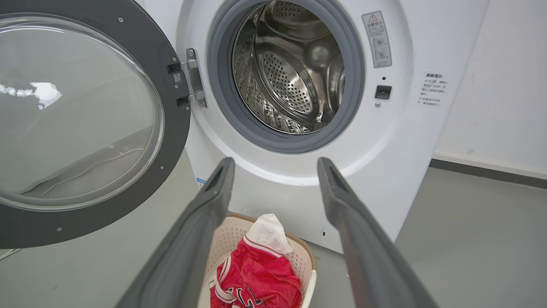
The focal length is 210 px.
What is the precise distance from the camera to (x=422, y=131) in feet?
1.11

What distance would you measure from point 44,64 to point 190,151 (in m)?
0.37

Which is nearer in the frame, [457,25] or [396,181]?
[457,25]

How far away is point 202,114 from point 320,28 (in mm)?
456

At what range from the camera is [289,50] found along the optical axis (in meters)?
0.76

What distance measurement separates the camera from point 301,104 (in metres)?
0.83

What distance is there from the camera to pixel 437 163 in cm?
89.6

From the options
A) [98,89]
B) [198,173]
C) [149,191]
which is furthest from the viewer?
[198,173]

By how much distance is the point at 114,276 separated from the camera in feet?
1.96

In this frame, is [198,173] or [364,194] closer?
[364,194]

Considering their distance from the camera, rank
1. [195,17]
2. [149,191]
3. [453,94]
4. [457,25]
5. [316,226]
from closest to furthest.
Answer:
[457,25], [453,94], [195,17], [149,191], [316,226]

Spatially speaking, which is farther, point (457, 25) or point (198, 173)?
point (198, 173)

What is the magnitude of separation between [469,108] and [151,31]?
1030 mm

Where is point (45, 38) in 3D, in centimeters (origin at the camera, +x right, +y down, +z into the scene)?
(-34.9, -17.5, 30.6)

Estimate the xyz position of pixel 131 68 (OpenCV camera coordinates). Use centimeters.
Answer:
(-26.9, -15.9, 39.8)

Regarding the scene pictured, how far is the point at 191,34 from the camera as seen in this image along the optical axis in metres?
0.47

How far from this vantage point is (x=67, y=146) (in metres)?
0.37

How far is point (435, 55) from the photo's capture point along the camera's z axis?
0.28m

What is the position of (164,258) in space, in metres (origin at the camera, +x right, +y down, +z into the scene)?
(-0.032, 0.032, 0.062)

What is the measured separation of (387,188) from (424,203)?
490 millimetres

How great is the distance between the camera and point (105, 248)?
675mm

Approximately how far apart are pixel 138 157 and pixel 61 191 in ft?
0.47

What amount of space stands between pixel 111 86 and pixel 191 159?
0.32 meters
